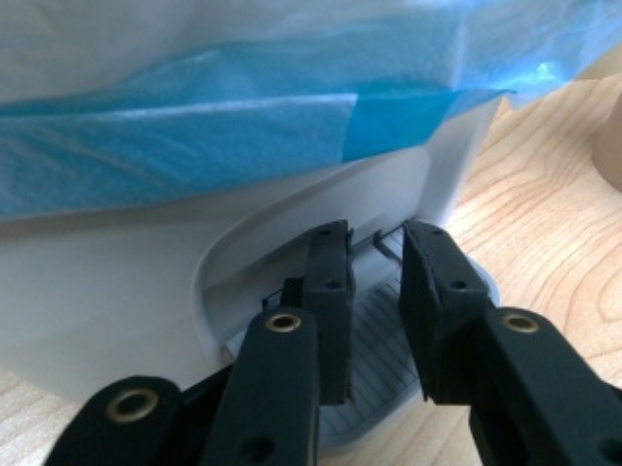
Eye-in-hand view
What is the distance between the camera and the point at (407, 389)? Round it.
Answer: 11 centimetres
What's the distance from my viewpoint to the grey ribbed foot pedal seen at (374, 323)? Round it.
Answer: 11 centimetres
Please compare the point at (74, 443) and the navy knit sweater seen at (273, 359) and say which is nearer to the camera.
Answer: navy knit sweater not found
